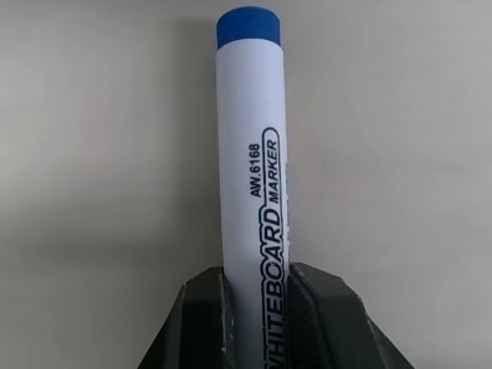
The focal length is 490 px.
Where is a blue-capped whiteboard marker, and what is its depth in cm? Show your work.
Position in the image: (251, 85)
Opposite edges: (224, 273), (288, 271)
Apparent span = √((288 − 224)² + (273 − 271)²) = 64 px
Actual span ≈ 1.2 cm
Depth = focal length × actual span ÷ apparent span = 490 × 1.2 ÷ 64 = 9.2 cm
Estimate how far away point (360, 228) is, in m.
0.105
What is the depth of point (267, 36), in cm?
9.4
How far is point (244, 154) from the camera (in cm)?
9.2
